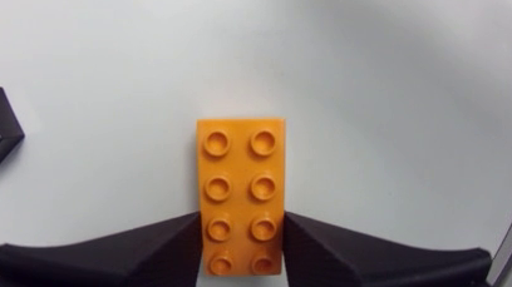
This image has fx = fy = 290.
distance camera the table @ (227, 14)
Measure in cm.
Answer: The camera is 11.3 cm from the table @ (227, 14).
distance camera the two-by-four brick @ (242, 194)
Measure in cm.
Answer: The camera is 10.2 cm from the two-by-four brick @ (242, 194).
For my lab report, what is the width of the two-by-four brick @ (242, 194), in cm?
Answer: Something like 3.2 cm.
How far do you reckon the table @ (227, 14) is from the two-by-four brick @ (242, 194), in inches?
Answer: Looks like 2.9 in.
